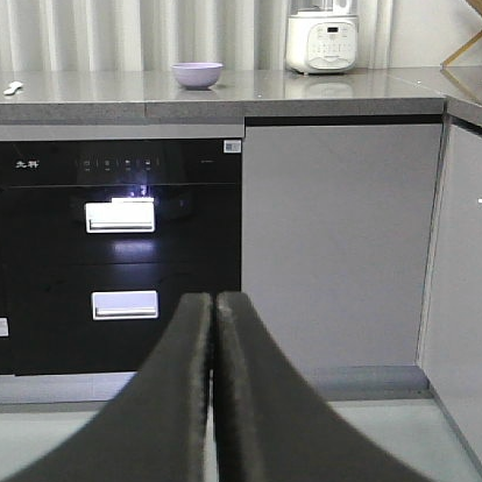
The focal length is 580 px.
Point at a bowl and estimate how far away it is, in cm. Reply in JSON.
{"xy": [191, 75], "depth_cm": 140.6}
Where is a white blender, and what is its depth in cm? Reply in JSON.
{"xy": [324, 14], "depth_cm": 167.3}
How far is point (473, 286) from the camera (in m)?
1.211
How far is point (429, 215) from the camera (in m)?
1.396
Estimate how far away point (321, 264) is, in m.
1.432
